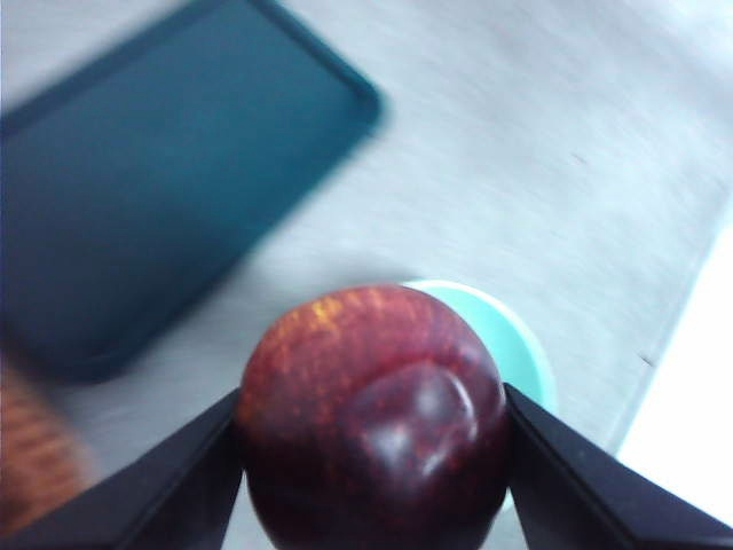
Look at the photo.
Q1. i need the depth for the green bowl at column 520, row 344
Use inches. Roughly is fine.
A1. ~11 inches.

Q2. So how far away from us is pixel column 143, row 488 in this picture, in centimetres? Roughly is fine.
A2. ~8 centimetres.

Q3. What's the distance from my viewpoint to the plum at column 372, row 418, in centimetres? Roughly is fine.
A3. ~9 centimetres.

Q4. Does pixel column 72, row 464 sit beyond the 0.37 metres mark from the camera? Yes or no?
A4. No.

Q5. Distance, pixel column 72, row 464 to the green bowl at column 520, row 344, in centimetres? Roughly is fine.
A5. ~22 centimetres.

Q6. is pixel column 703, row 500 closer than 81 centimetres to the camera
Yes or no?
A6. Yes.

